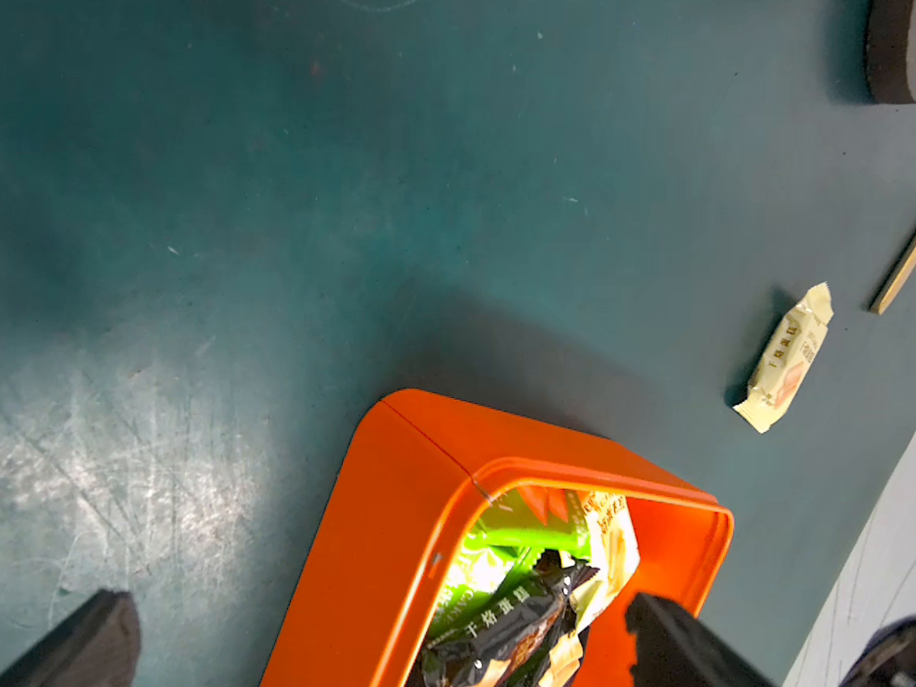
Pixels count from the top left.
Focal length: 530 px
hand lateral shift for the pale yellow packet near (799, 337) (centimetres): right: 25.6
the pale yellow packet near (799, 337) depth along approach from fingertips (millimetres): 224
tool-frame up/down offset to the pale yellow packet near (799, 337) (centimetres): down: 6.0
